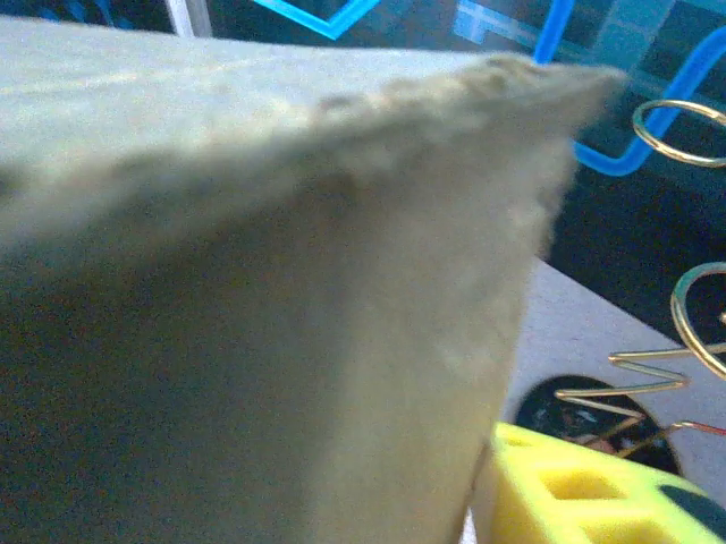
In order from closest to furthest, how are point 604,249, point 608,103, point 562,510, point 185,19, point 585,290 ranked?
point 562,510 → point 608,103 → point 604,249 → point 585,290 → point 185,19

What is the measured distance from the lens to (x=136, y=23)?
65.4cm

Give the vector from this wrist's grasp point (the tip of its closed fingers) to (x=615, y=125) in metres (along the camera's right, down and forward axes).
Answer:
(0.226, -0.172, 0.305)

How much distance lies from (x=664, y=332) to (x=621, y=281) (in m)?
0.076

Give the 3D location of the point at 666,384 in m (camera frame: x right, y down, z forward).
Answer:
(0.311, 0.112, 0.453)

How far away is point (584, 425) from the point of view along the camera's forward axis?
16.02 inches

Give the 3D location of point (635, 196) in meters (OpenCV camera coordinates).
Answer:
(0.262, -0.077, 0.425)

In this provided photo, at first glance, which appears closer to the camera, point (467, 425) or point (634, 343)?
point (467, 425)

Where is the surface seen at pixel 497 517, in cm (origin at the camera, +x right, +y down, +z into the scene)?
(2.2, 4.0, 7.4)

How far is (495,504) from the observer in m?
0.075

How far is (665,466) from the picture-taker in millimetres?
389

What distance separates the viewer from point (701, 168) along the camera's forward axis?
1.225ft

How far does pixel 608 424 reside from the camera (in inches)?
16.09

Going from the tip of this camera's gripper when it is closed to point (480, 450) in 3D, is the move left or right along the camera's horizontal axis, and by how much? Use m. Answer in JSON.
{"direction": "right", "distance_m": 0.019}

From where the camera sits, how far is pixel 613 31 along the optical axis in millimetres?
357

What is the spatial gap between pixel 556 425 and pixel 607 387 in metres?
0.073

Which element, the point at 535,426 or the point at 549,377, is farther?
the point at 549,377

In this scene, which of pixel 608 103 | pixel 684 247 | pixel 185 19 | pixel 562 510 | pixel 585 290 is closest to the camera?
pixel 562 510

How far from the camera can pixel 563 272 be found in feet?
1.757

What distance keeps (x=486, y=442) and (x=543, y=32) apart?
423 mm

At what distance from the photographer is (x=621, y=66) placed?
1.207ft

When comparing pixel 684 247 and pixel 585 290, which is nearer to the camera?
pixel 684 247

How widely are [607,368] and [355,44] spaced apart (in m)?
0.470

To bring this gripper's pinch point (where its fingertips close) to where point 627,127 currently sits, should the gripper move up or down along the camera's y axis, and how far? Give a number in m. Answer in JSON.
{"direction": "up", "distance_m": 0.168}

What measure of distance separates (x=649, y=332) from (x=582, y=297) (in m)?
0.079

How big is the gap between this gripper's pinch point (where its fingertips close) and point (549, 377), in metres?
0.414

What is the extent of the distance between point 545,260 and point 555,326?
0.308 feet
